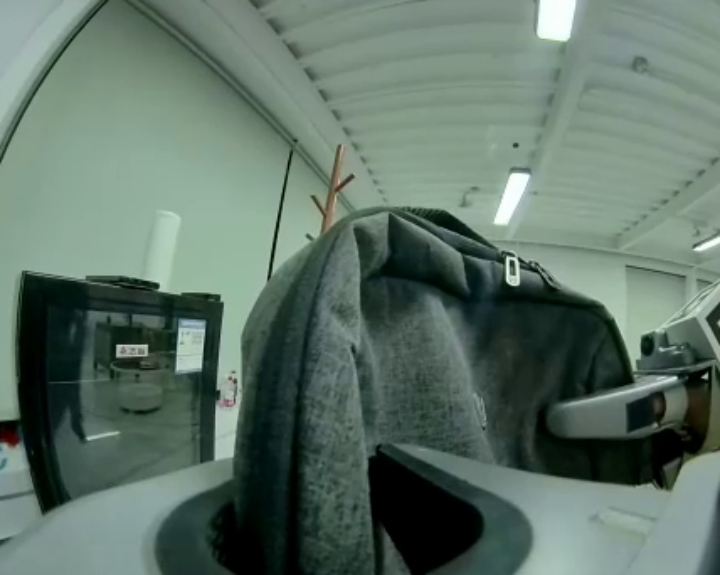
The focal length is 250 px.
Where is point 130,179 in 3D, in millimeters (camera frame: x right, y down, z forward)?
(-1053, -558, 899)

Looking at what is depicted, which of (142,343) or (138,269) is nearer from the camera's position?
(142,343)

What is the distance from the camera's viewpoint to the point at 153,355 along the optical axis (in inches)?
13.68

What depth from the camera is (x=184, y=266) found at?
122.3 cm

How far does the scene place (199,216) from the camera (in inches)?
51.22

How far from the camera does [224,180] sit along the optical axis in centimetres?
145.5

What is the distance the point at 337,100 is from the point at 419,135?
83.7cm

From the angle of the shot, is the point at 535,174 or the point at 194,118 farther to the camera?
the point at 535,174

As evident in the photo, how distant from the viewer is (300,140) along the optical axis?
82.97 inches

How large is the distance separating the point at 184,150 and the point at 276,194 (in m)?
0.842

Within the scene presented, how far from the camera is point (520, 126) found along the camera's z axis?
6.268 feet

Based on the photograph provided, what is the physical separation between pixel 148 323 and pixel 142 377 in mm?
95

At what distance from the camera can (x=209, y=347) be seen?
0.473m

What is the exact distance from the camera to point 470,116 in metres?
1.961

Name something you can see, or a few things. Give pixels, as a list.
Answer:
- bag (374, 328)

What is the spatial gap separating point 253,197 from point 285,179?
0.442 m

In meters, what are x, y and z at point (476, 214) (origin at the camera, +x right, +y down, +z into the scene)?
(1.734, -1.111, 3.658)
